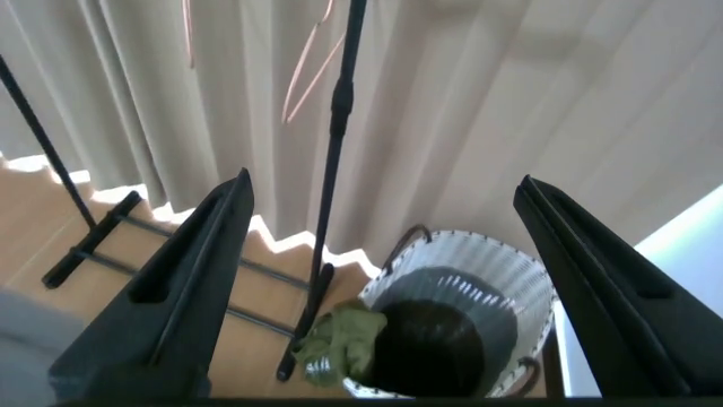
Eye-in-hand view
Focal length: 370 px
### ok so the surface at [624, 185] and the surface at [550, 241], which one is further away from the camera in this shot
Reply in plain English.
Farther: the surface at [624, 185]

### Which is nearer to us in this shot, the surface at [595, 50] or the surface at [583, 249]? Reply in plain English.
Pretty sure it's the surface at [583, 249].

### What's the camera's distance to the surface at [468, 323]? Reply in plain English.
Close to 102.1 centimeters.

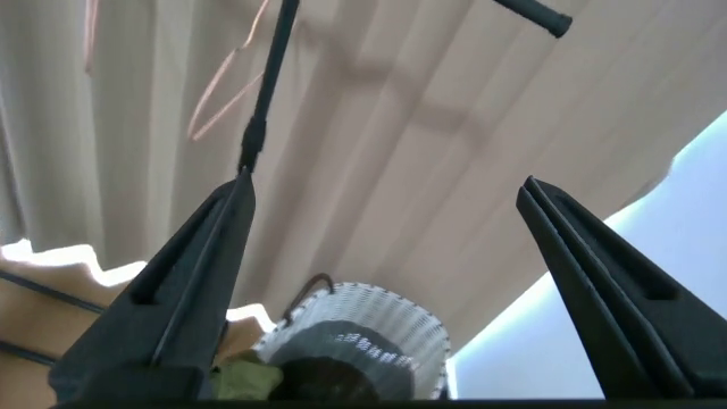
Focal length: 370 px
### ok so the surface at [358, 266] and the surface at [249, 53], which one is further away from the camera in this shot
Reply in plain English.
Farther: the surface at [358, 266]

### Which is nearer to us in this shot, the surface at [516, 31] or the surface at [118, 130]? Reply in plain English.
Pretty sure it's the surface at [516, 31].

### What's the camera's distance to the surface at [277, 90]? Reply in plain English.
Close to 70.2 centimeters.

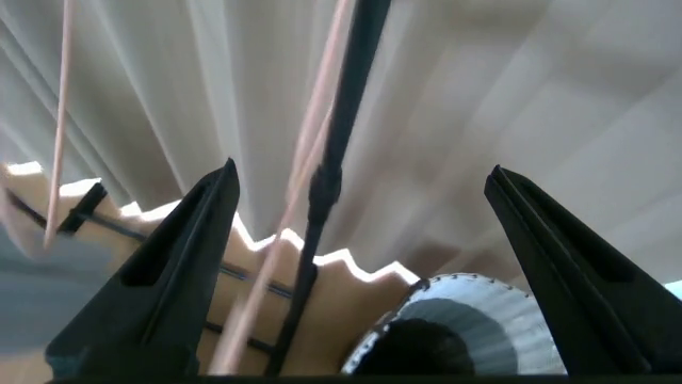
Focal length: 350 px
### ok so the surface at [168, 72] and the surface at [370, 314], which one is further away from the camera in this shot
Reply in plain English.
Farther: the surface at [370, 314]

### Which is nearer to us in this shot, the surface at [555, 100] or the surface at [474, 223]? Reply in plain English.
Pretty sure it's the surface at [555, 100].

### What's the camera's distance to the surface at [507, 69]? Reply in plain English.
Close to 43.1 centimeters.

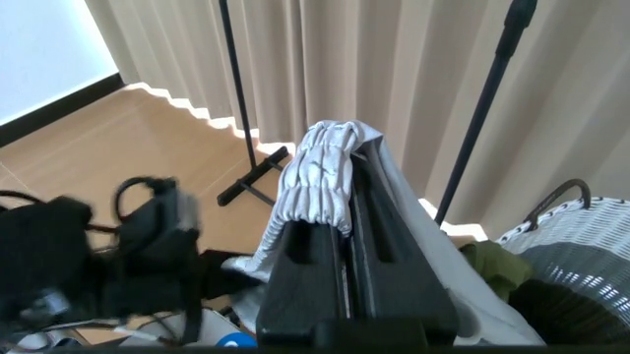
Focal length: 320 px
### ok so the surface at [36, 101] and the surface at [243, 91], which one is further away from the camera in this shot
Reply in plain English.
Farther: the surface at [36, 101]

### Which is nearer to us in this shot, the surface at [539, 29] or the surface at [484, 267]? Reply in plain English.
Pretty sure it's the surface at [484, 267].

### What's the camera's distance to the surface at [485, 227]? Reply in plain English.
Close to 101.4 centimeters.

